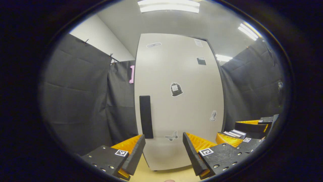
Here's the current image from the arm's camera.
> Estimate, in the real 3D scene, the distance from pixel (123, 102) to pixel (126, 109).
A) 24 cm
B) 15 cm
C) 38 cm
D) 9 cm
D
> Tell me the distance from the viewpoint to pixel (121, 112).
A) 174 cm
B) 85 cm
B
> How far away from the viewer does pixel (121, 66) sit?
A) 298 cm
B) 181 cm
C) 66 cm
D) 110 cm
D
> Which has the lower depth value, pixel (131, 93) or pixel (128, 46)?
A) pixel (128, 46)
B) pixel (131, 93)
B
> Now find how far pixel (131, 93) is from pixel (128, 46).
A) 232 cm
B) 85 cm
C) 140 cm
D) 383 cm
A
